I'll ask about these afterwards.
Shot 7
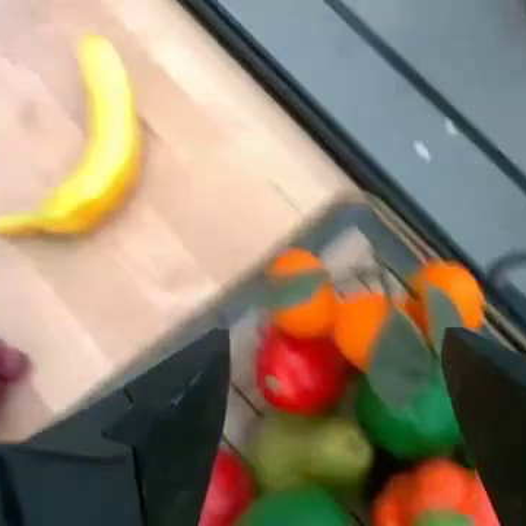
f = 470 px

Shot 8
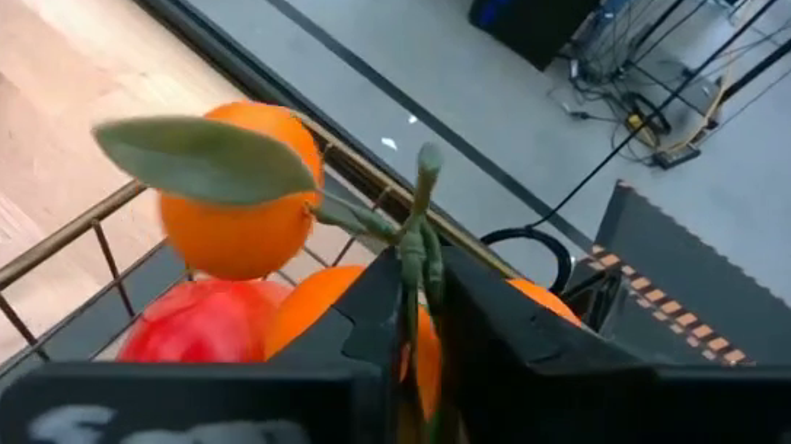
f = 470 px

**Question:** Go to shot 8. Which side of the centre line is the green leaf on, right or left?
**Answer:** left

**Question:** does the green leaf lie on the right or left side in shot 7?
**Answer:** right

